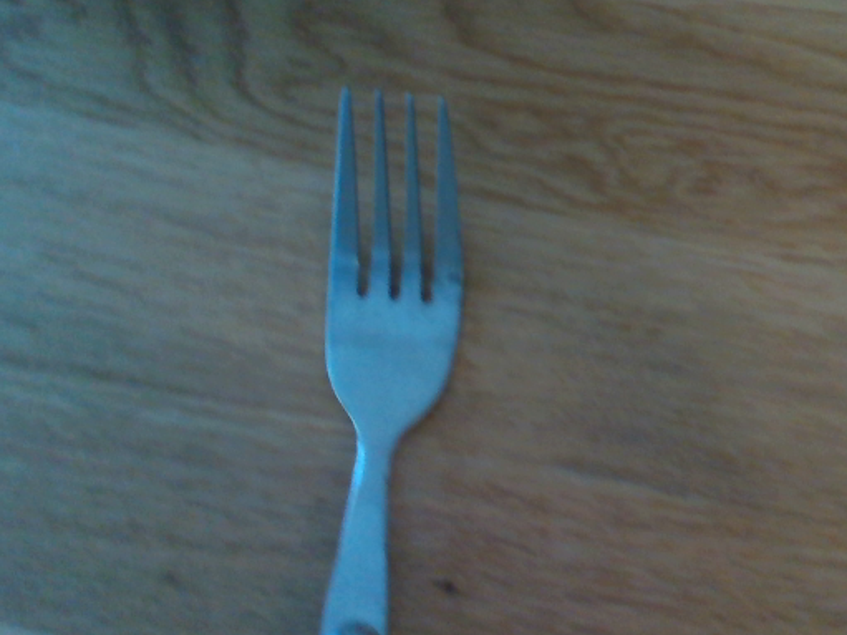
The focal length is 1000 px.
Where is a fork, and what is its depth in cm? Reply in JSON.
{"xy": [385, 372], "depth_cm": 20.3}
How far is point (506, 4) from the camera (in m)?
0.23
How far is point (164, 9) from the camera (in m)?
0.23
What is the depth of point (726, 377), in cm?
20.3
